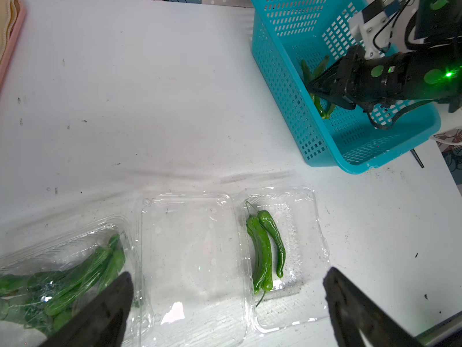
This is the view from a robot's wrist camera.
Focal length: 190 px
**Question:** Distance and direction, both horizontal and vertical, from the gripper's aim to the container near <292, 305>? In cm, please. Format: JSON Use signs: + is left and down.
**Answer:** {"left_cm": -10.9, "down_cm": 23.4}

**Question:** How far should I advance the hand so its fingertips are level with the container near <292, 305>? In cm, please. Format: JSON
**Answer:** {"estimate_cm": 12.4}

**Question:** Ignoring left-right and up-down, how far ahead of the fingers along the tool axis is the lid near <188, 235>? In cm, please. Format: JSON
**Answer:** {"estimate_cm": 16.7}

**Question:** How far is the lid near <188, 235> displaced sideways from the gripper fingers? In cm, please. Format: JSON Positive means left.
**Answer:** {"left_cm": 5.7}

